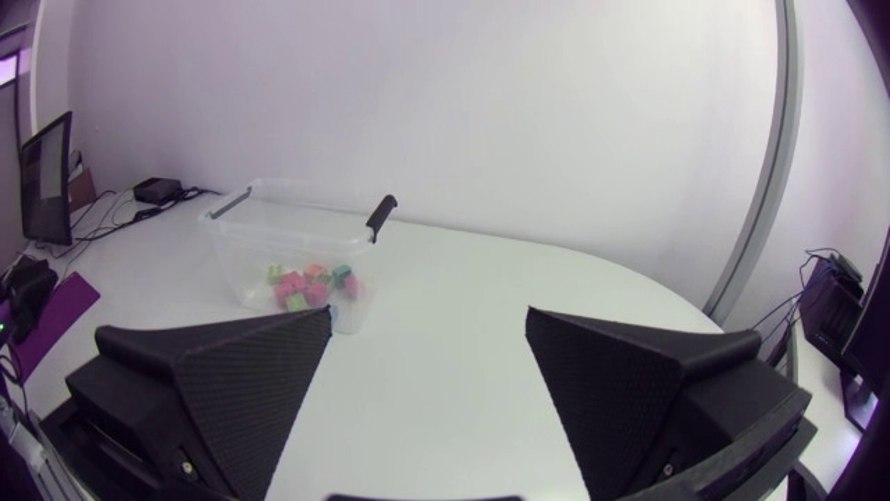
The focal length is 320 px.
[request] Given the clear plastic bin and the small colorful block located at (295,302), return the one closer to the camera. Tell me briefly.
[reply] The clear plastic bin, it seems.
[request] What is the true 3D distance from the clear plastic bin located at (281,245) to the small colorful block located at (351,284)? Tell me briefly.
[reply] About 10.3 cm apart.
